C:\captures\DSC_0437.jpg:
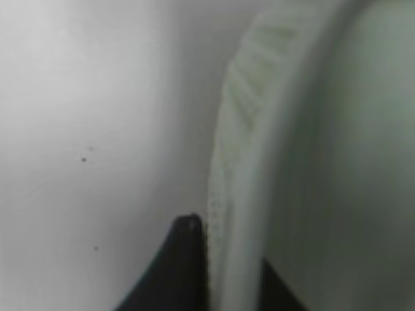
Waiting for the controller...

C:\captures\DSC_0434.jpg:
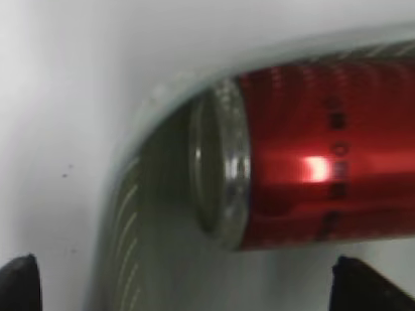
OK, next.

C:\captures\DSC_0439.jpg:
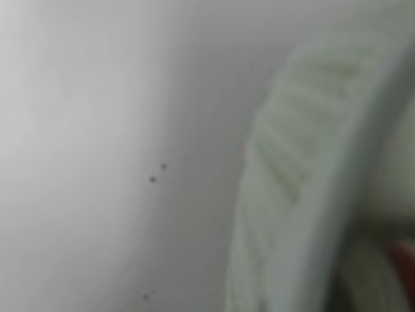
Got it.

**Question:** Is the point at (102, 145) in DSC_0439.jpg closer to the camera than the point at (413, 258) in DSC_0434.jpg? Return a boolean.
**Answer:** true

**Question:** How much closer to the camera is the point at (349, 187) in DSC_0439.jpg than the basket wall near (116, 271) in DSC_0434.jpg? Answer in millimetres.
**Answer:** 29 millimetres

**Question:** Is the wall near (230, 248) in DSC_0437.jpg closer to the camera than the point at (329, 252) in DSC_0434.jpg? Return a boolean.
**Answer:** true

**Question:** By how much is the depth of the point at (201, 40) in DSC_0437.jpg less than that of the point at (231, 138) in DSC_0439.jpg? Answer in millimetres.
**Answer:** 23 millimetres

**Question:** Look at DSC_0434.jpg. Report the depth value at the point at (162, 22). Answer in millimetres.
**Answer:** approx. 174 millimetres

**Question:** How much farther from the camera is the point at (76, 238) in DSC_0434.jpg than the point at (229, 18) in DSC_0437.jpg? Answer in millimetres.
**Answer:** 35 millimetres

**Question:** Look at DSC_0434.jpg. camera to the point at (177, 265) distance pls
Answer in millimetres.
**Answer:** approx. 198 millimetres

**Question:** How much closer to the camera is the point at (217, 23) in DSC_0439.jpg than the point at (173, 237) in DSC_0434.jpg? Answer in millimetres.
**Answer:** 26 millimetres

